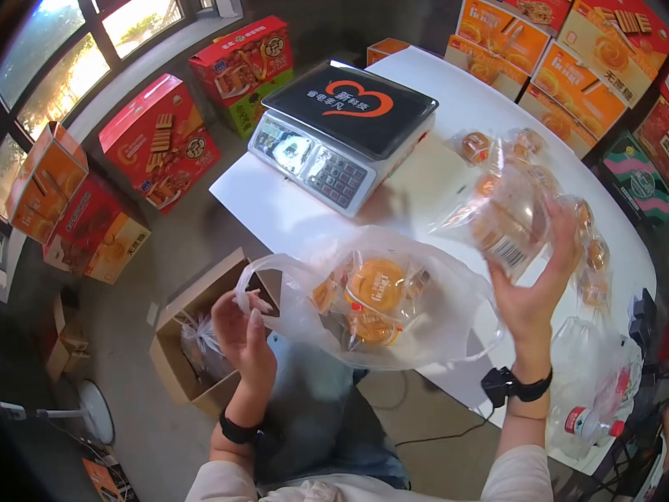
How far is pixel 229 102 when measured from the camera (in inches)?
38.27

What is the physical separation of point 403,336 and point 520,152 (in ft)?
1.703

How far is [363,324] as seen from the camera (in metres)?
0.382

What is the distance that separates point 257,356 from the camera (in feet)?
0.792

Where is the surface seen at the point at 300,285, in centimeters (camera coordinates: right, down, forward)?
(-4.4, 4.4, 32.1)

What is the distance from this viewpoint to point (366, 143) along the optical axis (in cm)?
44.8

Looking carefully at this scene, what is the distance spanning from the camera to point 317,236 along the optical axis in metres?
0.517

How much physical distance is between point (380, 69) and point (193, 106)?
0.757 meters

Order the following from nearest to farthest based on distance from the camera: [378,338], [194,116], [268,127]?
[378,338] → [268,127] → [194,116]

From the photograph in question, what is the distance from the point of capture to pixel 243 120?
1.092 meters

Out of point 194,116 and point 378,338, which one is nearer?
point 378,338

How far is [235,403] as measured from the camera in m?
0.281

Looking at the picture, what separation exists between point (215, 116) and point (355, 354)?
1.359 m

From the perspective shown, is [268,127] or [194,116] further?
[194,116]

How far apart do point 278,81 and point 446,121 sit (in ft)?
2.914

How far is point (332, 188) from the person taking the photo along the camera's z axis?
494 mm

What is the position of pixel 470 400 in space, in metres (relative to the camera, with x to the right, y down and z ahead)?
(0.263, 0.300, 0.396)

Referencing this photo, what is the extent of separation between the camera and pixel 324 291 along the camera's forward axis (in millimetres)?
380

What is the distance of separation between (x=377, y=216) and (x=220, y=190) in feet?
1.253

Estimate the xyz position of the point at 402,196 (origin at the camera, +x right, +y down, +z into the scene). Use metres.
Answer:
(0.143, -0.113, 0.518)

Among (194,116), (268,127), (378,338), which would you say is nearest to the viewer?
(378,338)

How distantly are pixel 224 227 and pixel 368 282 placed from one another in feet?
2.386
